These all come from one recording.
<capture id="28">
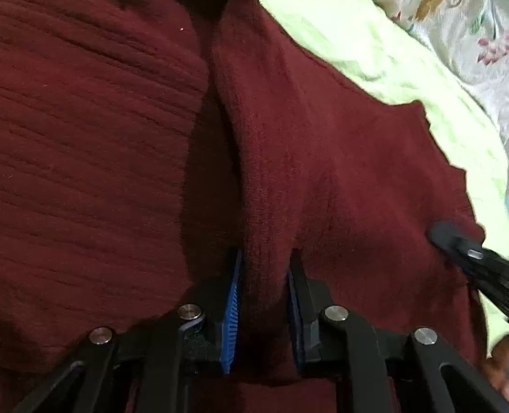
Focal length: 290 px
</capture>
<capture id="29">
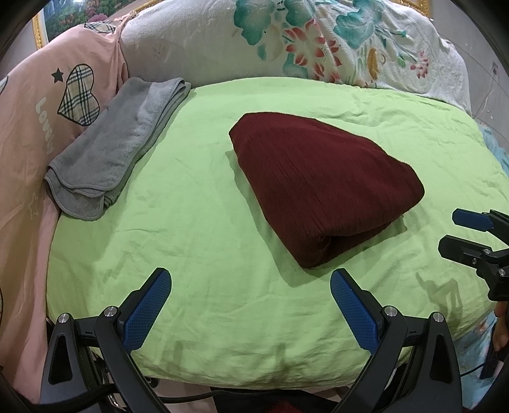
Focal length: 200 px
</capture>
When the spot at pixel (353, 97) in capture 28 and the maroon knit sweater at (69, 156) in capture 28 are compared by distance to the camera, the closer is the maroon knit sweater at (69, 156) in capture 28.
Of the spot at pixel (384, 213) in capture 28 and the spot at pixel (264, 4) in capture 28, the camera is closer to the spot at pixel (384, 213) in capture 28.
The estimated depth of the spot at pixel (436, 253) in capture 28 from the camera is 182 millimetres.
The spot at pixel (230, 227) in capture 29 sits 272 millimetres from the camera.
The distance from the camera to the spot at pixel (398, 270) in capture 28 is 162 millimetres.
